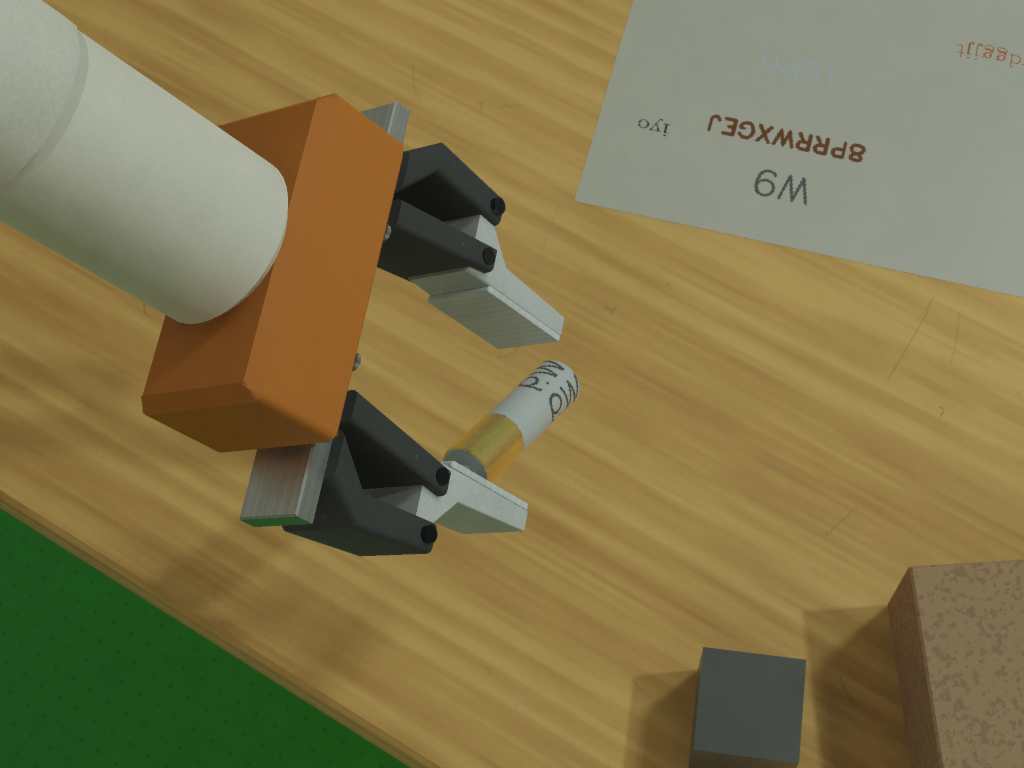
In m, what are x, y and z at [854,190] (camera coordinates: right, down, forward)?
(0.122, -0.069, 0.601)

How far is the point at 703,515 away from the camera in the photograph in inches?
21.82

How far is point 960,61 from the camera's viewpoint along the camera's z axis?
62.1 centimetres

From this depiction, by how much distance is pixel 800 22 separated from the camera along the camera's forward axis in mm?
631

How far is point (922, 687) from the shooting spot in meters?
0.49

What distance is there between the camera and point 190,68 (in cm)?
63.4

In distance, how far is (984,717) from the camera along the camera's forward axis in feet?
1.58

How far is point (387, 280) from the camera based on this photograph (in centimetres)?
59.5

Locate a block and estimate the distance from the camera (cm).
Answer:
(747,710), 50.0 cm

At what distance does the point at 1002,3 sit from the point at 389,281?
25.3 centimetres

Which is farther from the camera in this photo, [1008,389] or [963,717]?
[1008,389]

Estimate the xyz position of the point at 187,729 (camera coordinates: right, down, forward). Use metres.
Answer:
(-0.263, 0.280, 1.360)

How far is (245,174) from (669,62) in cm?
29.5

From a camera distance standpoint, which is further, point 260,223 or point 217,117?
point 217,117

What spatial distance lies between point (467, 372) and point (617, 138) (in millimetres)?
107

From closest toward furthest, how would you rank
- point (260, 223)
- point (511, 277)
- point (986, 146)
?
point (260, 223) → point (511, 277) → point (986, 146)

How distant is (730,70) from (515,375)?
14.6 cm

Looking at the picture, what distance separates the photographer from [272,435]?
38.3cm
